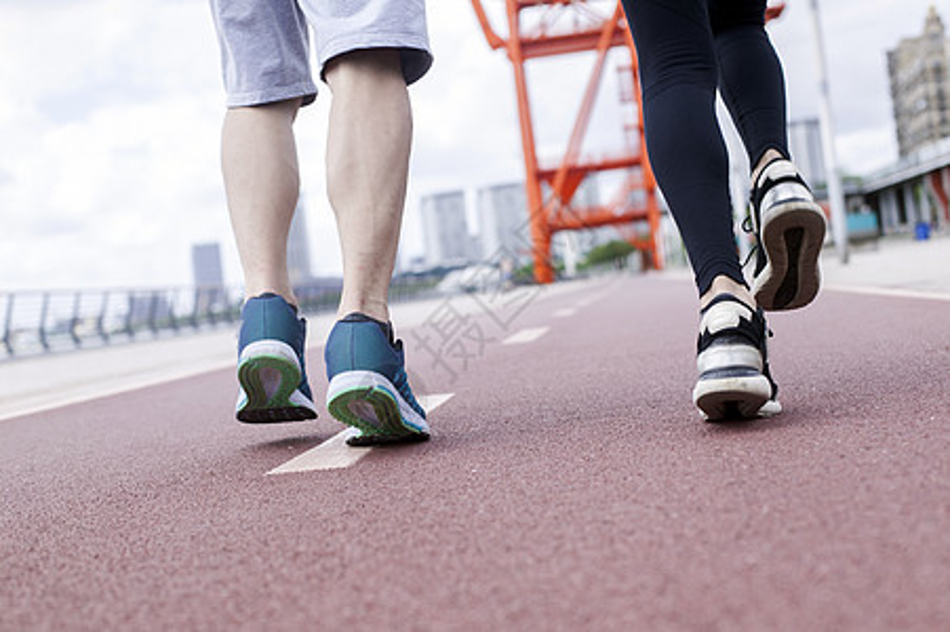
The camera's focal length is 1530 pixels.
The blue sneaker located at [371, 384] is approximately 0.09 m in width.
The z-distance from the camera to the white sneaker located at [734, 363] is 1.51 m.
The blue sneaker located at [371, 384] is at a depth of 1.56 m.
